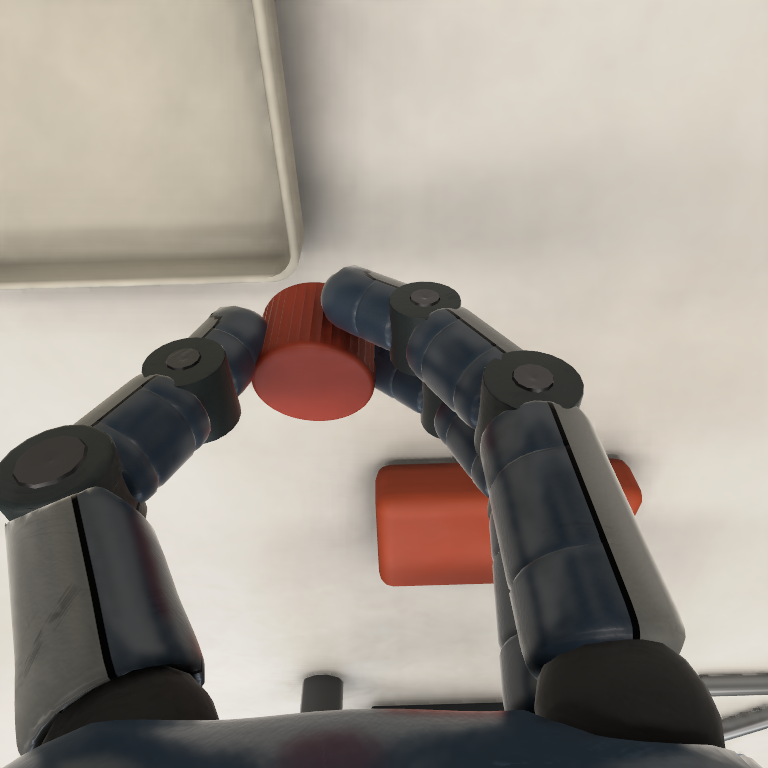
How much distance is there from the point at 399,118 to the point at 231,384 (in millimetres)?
107

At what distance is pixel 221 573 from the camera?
33.0cm

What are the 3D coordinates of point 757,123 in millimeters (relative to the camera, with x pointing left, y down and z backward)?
(-119, -83, -162)

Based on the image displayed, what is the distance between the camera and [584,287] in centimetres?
19.9

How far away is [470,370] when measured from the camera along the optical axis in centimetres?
8.1

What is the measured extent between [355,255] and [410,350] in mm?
106

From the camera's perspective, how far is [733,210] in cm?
18.0

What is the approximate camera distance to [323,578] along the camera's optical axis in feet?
1.105

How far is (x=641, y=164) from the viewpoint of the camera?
16.9 cm

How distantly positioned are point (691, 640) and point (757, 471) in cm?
21.5

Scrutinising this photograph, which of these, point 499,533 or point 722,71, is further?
point 722,71

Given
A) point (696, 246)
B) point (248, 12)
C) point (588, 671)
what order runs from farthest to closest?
point (696, 246) > point (248, 12) > point (588, 671)

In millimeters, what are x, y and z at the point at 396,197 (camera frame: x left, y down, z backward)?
(-4, -64, -175)

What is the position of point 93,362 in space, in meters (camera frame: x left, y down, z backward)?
(0.124, -0.009, -0.218)

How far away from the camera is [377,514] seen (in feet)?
0.820

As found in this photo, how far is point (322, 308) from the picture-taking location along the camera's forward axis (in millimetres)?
111

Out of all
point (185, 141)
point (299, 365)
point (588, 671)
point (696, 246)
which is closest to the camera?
point (588, 671)

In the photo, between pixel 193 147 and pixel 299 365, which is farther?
pixel 193 147

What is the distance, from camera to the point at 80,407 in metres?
0.234

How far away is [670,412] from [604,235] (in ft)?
0.348

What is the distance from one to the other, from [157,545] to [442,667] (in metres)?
0.432

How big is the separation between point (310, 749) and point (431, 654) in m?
0.427

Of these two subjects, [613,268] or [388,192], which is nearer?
[388,192]
